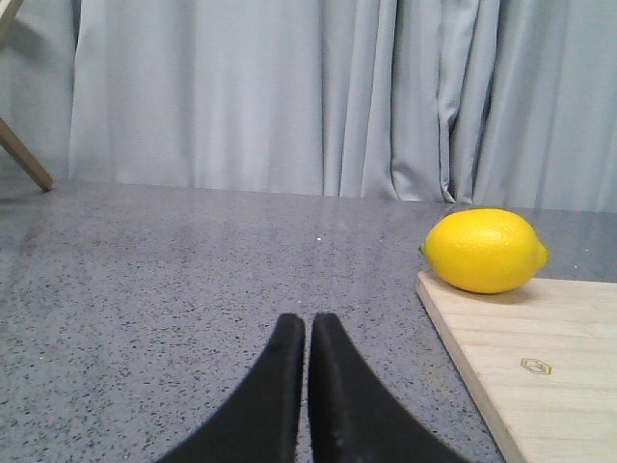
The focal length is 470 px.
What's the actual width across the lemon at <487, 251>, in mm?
72
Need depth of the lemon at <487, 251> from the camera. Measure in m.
0.344
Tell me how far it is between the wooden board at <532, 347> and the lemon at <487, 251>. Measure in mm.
71
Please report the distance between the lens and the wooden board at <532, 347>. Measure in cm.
30.5
